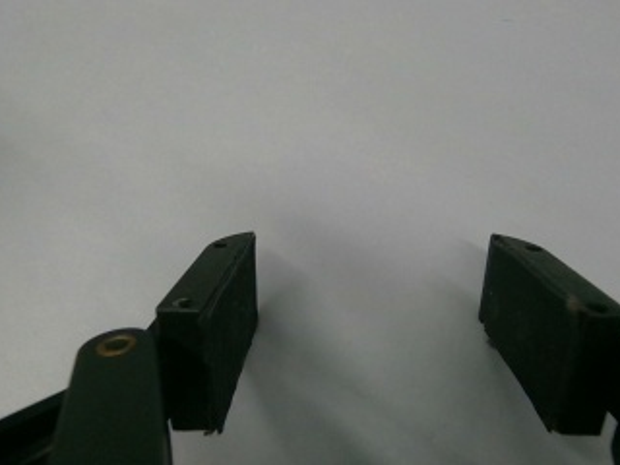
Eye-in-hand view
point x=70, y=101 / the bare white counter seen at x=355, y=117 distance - 0.102 m.
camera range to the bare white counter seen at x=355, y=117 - 0.142 m.
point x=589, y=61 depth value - 0.153 m.
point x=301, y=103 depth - 0.147 m.
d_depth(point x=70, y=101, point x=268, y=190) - 0.025 m.
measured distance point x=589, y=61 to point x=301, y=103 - 0.110 m.
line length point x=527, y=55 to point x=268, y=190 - 0.113 m.
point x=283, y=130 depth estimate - 0.141 m.
